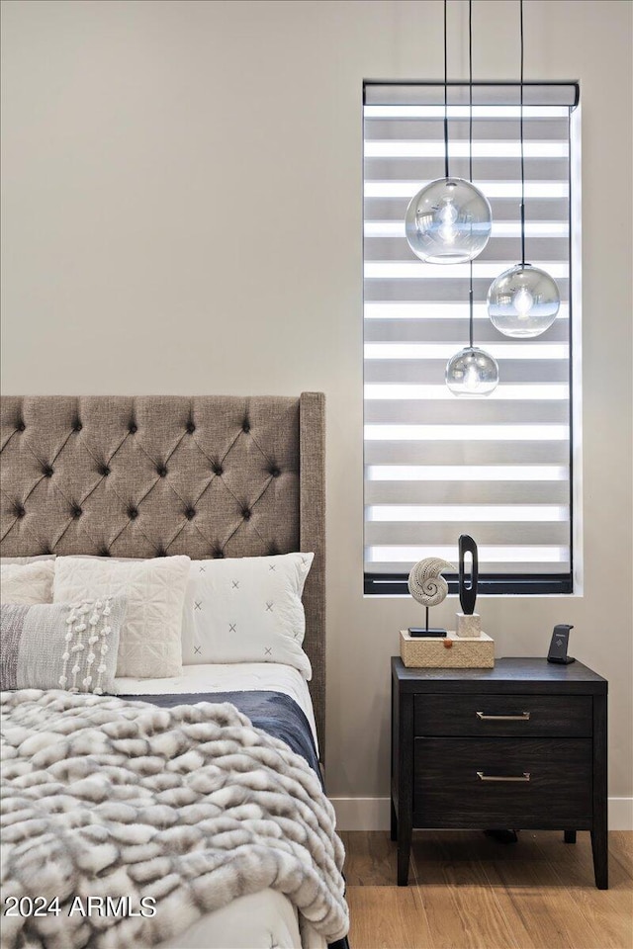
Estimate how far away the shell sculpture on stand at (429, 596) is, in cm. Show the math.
Opposite edges: (431, 557), (425, 638)
Actual span ≈ 25.8 cm
Span in the image = √((431 - 425)² + (638 - 557)²) = 81 px
Focal length ≈ 760 px
Depth = focal length × actual span / span in the image = 760 × 25.8 / 81 = 242.1 cm
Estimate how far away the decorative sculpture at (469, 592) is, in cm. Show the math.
Opposite edges: (469, 535), (468, 638)
Actual span ≈ 33.3 cm
Span in the image = √((469 - 468)² + (638 - 535)²) = 103 px
Depth = focal length × actual span / span in the image = 760 × 33.3 / 103 = 245.7 cm
